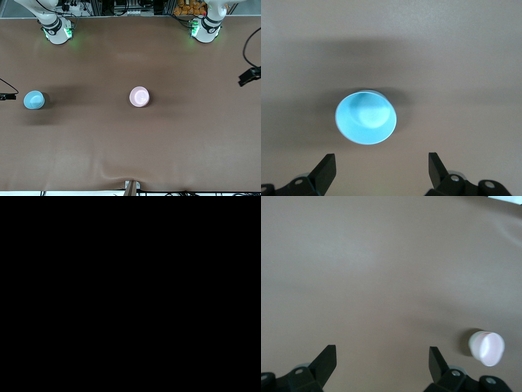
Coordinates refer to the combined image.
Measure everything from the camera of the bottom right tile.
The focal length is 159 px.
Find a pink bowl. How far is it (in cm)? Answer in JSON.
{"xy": [488, 348], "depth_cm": 58.6}
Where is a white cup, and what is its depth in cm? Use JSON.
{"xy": [472, 341], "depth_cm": 59.4}
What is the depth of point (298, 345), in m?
0.629
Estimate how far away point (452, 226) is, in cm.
57.3
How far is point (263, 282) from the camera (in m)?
0.599
